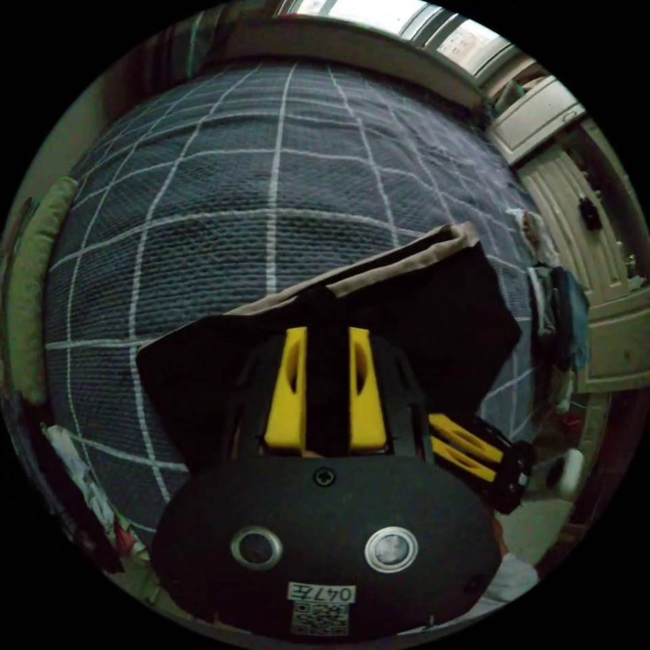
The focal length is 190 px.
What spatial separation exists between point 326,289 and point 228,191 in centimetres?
23.4

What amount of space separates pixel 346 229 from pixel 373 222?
2.40 inches

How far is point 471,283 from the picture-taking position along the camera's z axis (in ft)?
1.176

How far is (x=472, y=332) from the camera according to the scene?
0.339m

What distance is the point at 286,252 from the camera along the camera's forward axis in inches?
10.08

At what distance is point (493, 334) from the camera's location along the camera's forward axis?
36.6cm

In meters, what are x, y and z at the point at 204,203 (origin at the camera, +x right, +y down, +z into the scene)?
(-0.195, -0.202, 0.225)

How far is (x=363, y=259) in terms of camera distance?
28.9cm

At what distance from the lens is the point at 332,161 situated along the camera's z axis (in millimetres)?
304

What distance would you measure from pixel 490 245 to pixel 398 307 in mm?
489

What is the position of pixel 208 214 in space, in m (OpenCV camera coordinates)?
(-0.181, -0.177, 0.227)

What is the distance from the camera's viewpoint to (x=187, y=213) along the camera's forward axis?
217mm

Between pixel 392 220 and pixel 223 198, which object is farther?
pixel 392 220

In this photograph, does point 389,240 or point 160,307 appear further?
point 389,240

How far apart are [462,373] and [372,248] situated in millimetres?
292

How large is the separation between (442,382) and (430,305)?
5.47 inches

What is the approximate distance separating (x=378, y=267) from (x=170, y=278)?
0.306m

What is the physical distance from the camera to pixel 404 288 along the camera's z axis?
292 mm

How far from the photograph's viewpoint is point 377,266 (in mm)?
273

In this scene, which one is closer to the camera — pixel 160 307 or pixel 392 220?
pixel 160 307

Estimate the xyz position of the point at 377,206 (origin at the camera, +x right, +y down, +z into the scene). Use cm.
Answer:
(9.5, -23.7, 31.3)
